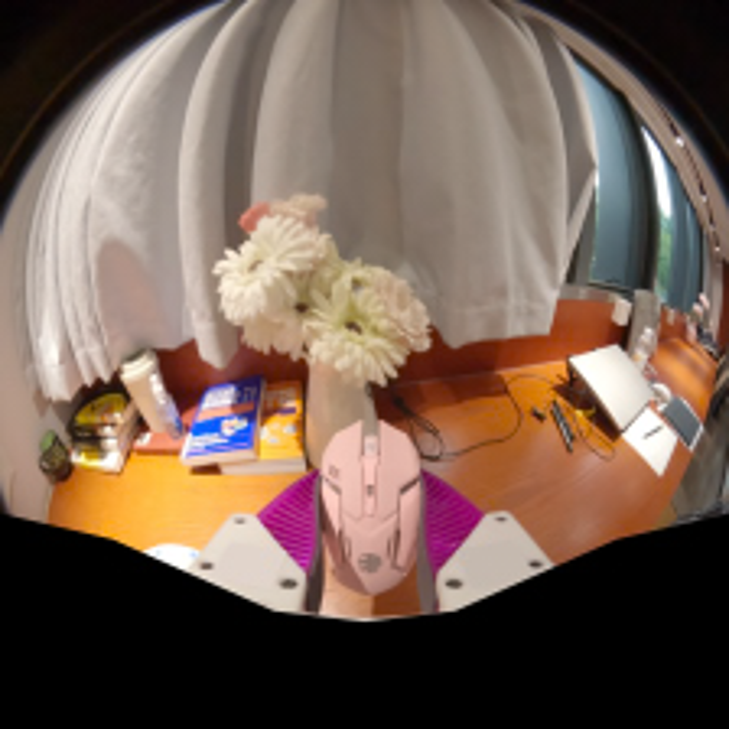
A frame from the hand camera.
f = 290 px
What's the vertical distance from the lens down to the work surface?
The camera is at 14.8 inches.

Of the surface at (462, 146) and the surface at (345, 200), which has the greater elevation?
The surface at (462, 146) is higher.

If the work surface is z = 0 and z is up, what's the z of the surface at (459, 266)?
Its height is 11.8 inches.

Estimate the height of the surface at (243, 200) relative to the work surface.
It's 16.0 inches up.

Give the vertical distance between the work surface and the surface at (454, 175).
It's 17.2 inches up.

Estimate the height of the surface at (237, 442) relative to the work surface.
It's 2.3 inches up.

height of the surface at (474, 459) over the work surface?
Its height is 0.0 inches.

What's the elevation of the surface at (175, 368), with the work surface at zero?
Its height is 3.9 inches.

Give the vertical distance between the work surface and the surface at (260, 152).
Its height is 18.8 inches.

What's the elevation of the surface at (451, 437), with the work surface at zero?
Its height is 0.0 inches.

